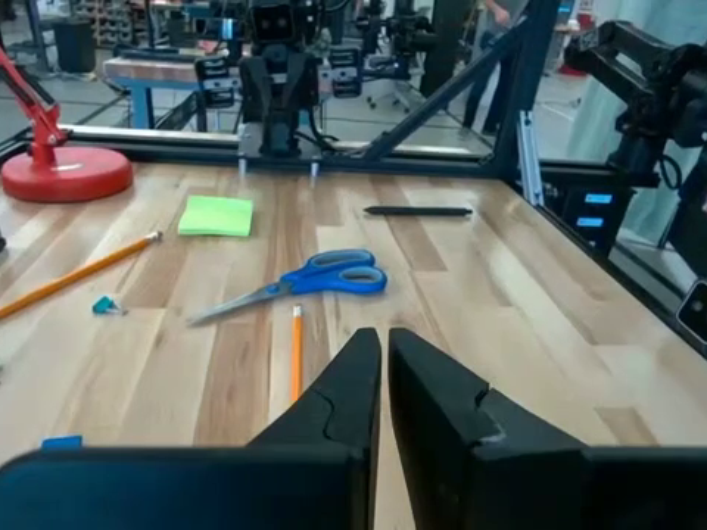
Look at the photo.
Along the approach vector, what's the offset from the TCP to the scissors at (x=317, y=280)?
31cm

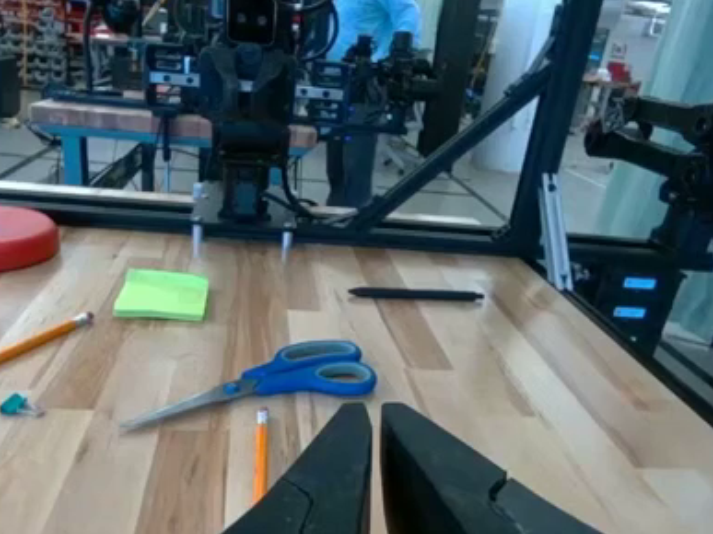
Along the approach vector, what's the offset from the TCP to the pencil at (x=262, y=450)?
22cm

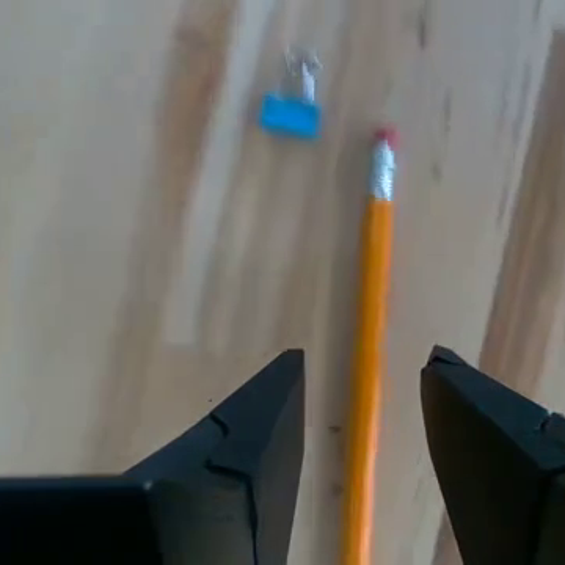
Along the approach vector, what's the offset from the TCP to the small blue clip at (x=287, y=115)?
4cm

